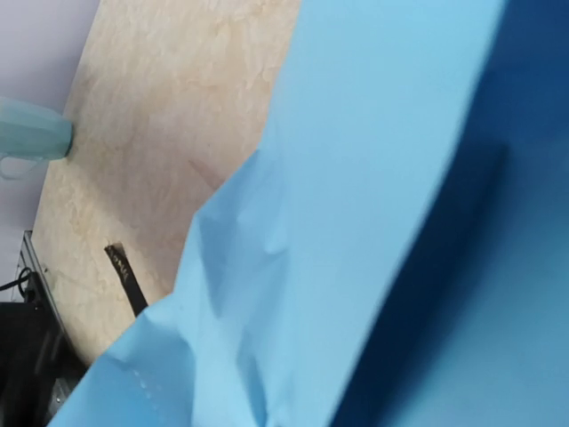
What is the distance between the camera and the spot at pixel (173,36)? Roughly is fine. 43 cm
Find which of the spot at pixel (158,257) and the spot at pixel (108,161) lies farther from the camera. The spot at pixel (108,161)
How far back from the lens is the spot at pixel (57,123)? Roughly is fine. 60 cm
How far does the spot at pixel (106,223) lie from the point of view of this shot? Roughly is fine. 49 cm
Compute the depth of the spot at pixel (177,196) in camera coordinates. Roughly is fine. 39 cm
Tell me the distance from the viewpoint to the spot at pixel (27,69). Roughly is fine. 66 cm
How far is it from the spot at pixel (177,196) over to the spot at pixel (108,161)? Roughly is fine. 17 cm
